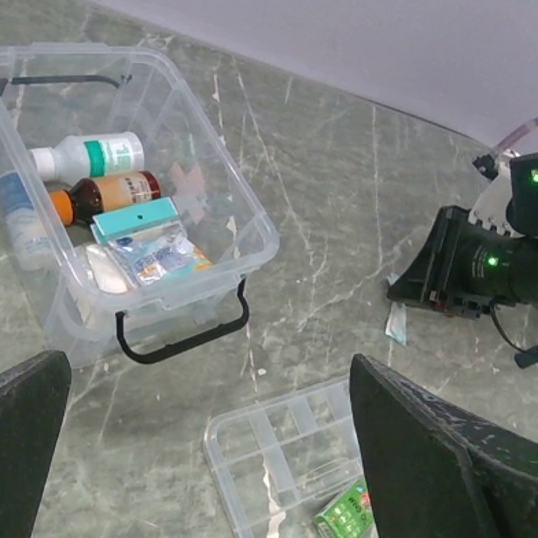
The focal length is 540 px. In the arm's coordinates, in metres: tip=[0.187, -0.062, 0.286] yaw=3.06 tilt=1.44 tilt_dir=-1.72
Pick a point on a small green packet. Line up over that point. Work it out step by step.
Small green packet: at (343, 515)
Spot straight below the gripper: (48, 521)
Offset right in the image: about 0.231 m
Offset up in the image: about 0.020 m
Image right, in the arm's axes = (cos(yaw), sin(yaw)) = (cos(3.06), sin(3.06)) = (-0.997, 0.082)
Image up, in the arm's axes = (-sin(yaw), cos(yaw)) = (-0.082, -0.997)
Move = offset right * image right + offset up * image up = 0.231 * (-0.997, 0.082) + 0.020 * (-0.082, -0.997) = (-0.232, -0.001) m
Target = tip + move = (0.187, -0.062) + (-0.232, -0.001) = (-0.045, -0.063) m
Length of the move = sqrt((-0.232)^2 + (-0.001)^2) = 0.232 m
Lined up before moving (within 0.02 m)? 0.232 >= 0.02, so no
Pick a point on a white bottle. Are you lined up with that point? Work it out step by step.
White bottle: at (87, 154)
Spot straight below the gripper: (48, 521)
Offset right in the image: about -0.028 m (measured parallel to the ground, though from here the point appears right of the landing spot)
Offset up in the image: about 0.293 m
Image right, in the arm's axes = (cos(yaw), sin(yaw)) = (cos(3.06), sin(3.06)) = (-0.997, 0.082)
Image up, in the arm's axes = (-sin(yaw), cos(yaw)) = (-0.082, -0.997)
Move = offset right * image right + offset up * image up = -0.028 * (-0.997, 0.082) + 0.293 * (-0.082, -0.997) = (0.004, -0.294) m
Target = tip + move = (0.187, -0.062) + (0.004, -0.294) = (0.191, -0.356) m
Length of the move = sqrt(0.004^2 + (-0.294)^2) = 0.294 m
Lined up (within 0.02 m)? 0.294 >= 0.02, so no
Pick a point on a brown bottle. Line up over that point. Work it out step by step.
Brown bottle: at (109, 194)
Spot straight below the gripper: (48, 521)
Offset right in the image: about -0.003 m
Offset up in the image: about 0.255 m
Image right, in the arm's axes = (cos(yaw), sin(yaw)) = (cos(3.06), sin(3.06)) = (-0.997, 0.082)
Image up, in the arm's axes = (-sin(yaw), cos(yaw)) = (-0.082, -0.997)
Move = offset right * image right + offset up * image up = -0.003 * (-0.997, 0.082) + 0.255 * (-0.082, -0.997) = (-0.018, -0.254) m
Target = tip + move = (0.187, -0.062) + (-0.018, -0.254) = (0.169, -0.316) m
Length of the move = sqrt((-0.018)^2 + (-0.254)^2) = 0.255 m
Lined up before moving (within 0.02 m)? 0.255 >= 0.02, so no
